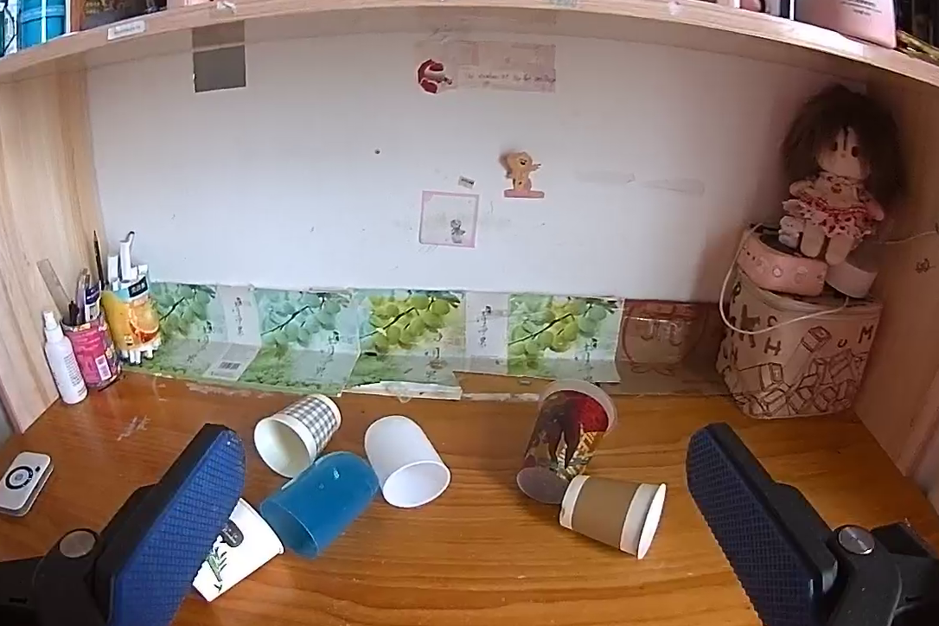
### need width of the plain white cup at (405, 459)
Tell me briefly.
0.062 metres wide.

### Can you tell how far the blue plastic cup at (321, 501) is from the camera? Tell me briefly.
Depth: 0.420 metres.

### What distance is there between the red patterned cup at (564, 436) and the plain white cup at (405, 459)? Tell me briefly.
I'd say 0.153 metres.

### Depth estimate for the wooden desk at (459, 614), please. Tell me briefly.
Roughly 0.368 metres.

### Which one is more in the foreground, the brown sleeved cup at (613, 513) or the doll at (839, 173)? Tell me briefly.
The closer one is the brown sleeved cup.

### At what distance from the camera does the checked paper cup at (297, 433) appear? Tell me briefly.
Maybe 0.491 metres.

